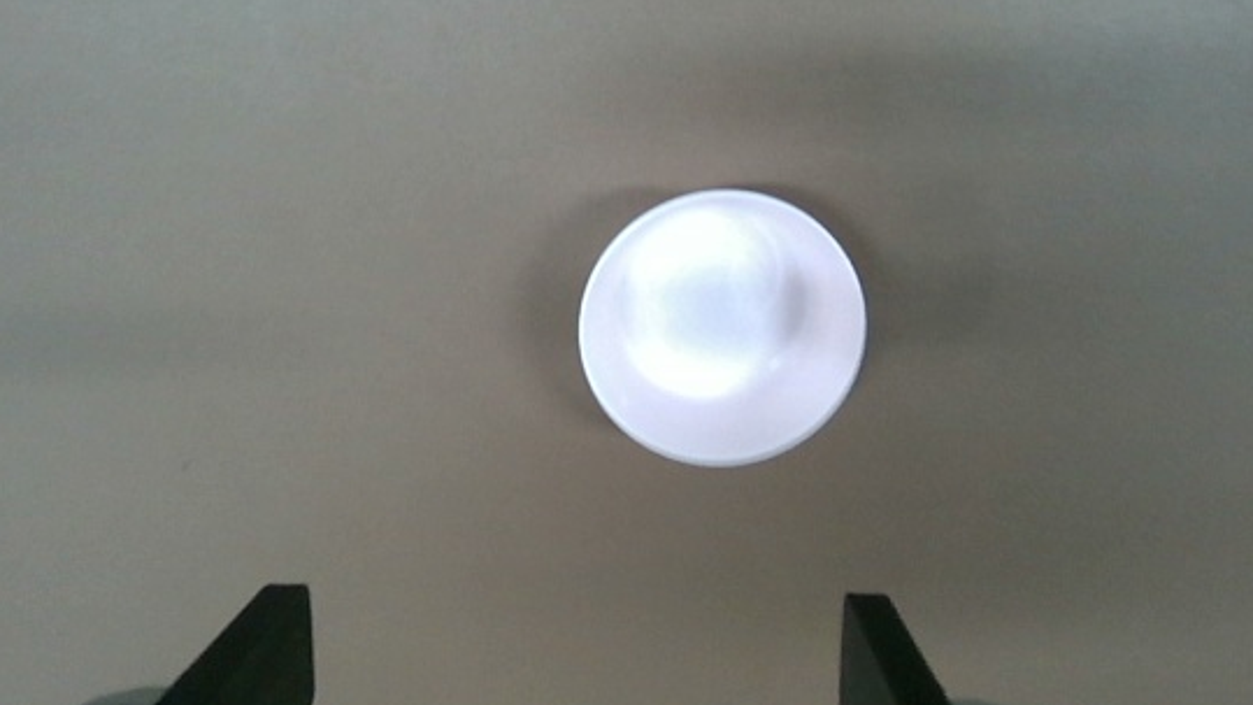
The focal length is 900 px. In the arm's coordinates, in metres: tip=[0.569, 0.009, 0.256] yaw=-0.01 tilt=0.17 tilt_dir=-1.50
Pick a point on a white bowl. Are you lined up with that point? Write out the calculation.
White bowl: pixel (724, 305)
Where the gripper would land: (602, 310)
Offset right in the picture ≈ 0.054 m
Offset up in the picture ≈ -0.003 m
Picture right, in the arm's axes = (cos(yaw), sin(yaw)) = (cos(-0.01), sin(-0.01)) = (1.000, -0.010)
Picture up, in the arm's axes = (-sin(yaw), cos(yaw)) = (0.010, 1.000)
Move = offset right × picture right + offset up × picture up = 0.054 × (1.000, -0.010) + (-0.003) × (0.010, 1.000) = (0.054, -0.004) m
Goal = tip + move = (0.569, 0.009) + (0.054, -0.004) = (0.623, 0.005) m
Length of the move = √(0.054² + (-0.004)²) = 0.054 m
Lined up (within 0.02 m)? 0.054 ≥ 0.02, so no
